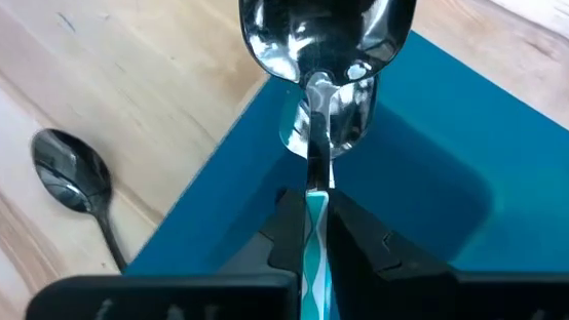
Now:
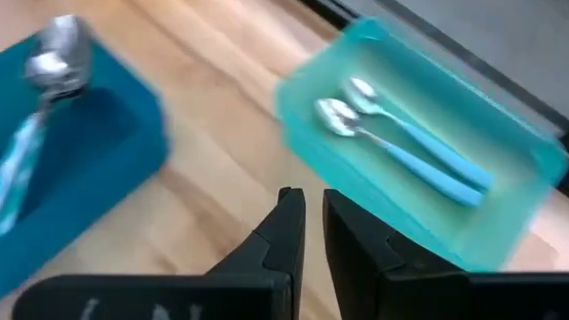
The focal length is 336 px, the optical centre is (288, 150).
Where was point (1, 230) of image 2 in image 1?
out of view
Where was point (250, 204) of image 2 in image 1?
out of view
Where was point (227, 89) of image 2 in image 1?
[559, 60]
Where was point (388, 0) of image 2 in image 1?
out of view
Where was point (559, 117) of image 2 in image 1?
out of view
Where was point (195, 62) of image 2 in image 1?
[484, 13]
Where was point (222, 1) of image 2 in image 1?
out of view
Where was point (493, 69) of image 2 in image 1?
out of view
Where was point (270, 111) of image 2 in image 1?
out of view
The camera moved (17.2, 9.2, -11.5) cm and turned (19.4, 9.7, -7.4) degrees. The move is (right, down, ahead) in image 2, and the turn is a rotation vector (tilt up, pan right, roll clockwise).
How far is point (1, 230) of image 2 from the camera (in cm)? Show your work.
In image 1: out of view, so can't triangulate
Estimated depth ~ 22.3 cm
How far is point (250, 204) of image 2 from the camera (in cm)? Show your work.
In image 1: out of view, so can't triangulate
Estimated depth ~ 26.9 cm
